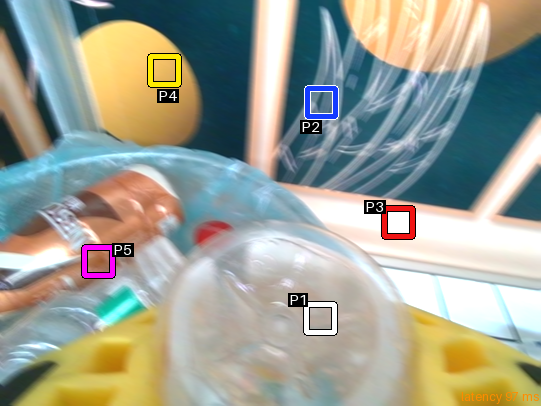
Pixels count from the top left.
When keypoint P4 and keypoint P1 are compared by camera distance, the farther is keypoint P4.
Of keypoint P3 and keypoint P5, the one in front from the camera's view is keypoint P5.
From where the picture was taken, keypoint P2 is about 423mm away.
